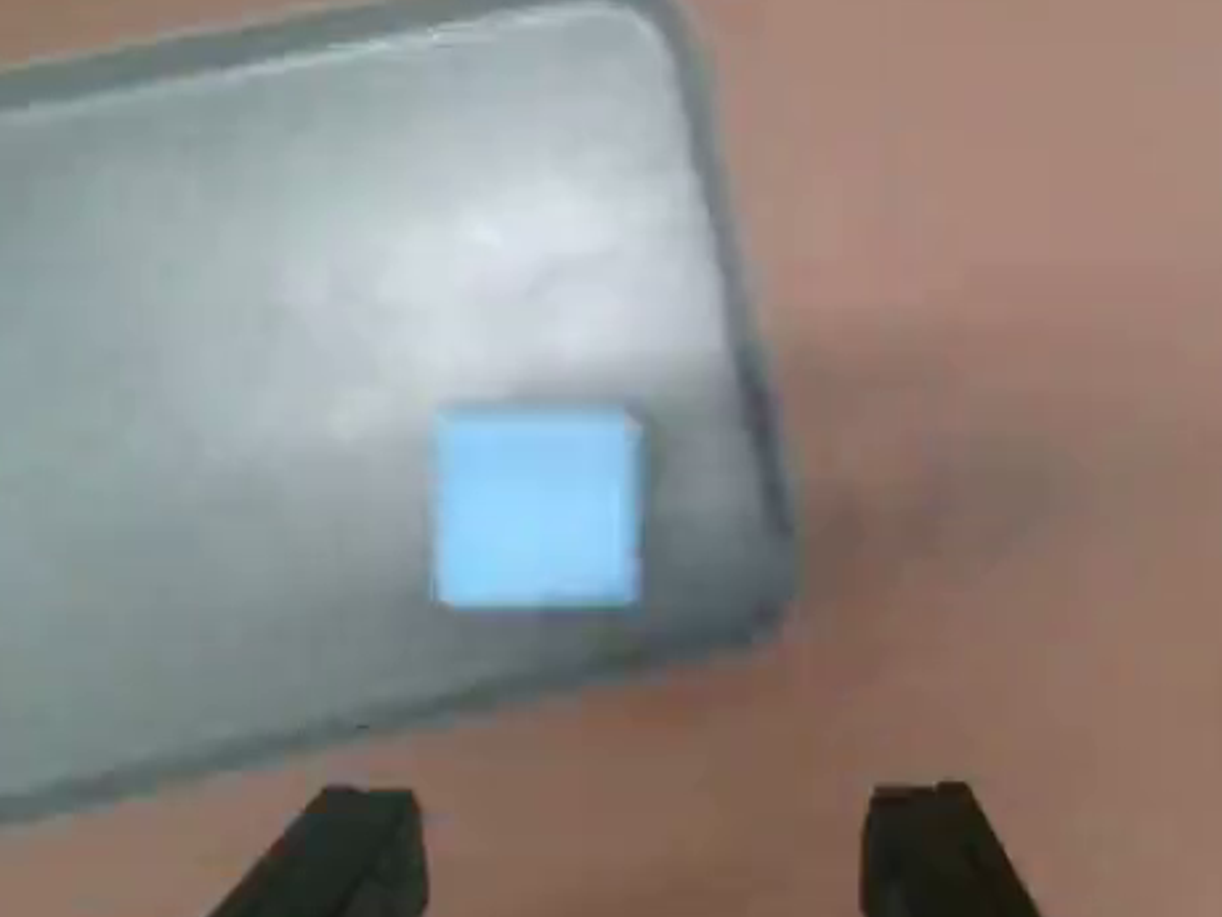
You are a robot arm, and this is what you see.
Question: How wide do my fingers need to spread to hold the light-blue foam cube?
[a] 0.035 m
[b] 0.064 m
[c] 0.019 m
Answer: b

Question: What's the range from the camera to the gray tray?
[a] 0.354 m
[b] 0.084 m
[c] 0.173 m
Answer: a

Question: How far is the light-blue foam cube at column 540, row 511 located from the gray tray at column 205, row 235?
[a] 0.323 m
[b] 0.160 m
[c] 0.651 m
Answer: b

